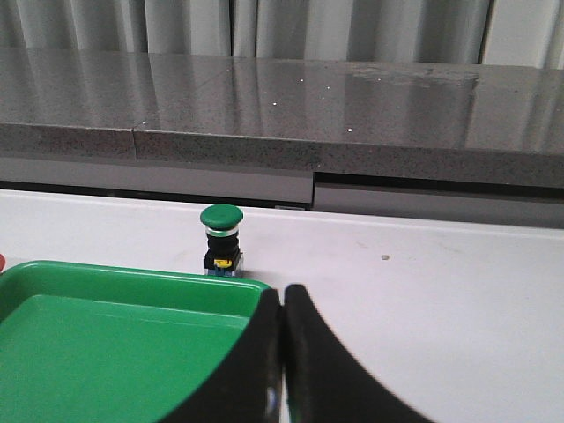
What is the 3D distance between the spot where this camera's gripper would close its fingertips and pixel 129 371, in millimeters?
256

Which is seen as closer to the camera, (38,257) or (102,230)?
(38,257)

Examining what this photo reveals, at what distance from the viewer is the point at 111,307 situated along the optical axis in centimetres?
39.0

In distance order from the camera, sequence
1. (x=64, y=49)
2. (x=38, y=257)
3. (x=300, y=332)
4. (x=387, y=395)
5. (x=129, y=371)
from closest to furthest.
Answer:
(x=387, y=395) → (x=300, y=332) → (x=129, y=371) → (x=38, y=257) → (x=64, y=49)

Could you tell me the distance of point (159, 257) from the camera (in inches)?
18.31

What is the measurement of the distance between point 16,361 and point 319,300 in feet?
0.817

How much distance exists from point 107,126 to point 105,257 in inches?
6.96

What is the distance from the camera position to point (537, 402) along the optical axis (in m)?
0.309

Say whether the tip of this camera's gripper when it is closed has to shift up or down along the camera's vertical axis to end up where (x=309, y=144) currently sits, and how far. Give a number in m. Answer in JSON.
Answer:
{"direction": "up", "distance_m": 0.099}

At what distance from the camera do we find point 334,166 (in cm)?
51.9

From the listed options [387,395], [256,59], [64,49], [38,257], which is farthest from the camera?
[64,49]

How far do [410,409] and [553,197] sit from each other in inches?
21.79

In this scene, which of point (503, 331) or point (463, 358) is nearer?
point (463, 358)

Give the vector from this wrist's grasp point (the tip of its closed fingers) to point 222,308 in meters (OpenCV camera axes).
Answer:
(-0.053, 0.063, 0.265)

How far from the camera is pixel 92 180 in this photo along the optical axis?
0.592 metres

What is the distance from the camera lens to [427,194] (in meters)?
0.536

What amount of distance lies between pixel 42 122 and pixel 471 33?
0.961 metres

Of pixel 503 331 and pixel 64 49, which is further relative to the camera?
pixel 64 49

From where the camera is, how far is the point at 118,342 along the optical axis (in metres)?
0.351

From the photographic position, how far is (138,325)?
37.0cm

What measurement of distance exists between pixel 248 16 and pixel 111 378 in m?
0.991

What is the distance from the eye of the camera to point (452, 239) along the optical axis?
503 millimetres

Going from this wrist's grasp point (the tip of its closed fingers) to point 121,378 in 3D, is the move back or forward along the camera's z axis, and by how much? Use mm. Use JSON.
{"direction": "forward", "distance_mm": 203}

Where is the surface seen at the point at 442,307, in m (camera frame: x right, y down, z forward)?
(0.149, 0.097, 0.399)

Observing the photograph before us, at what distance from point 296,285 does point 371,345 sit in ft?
0.880

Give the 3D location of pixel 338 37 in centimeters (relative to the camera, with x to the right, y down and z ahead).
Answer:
(15.2, -41.7, 111.1)

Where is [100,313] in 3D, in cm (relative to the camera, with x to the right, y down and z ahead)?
(-15.7, 9.8, 38.2)
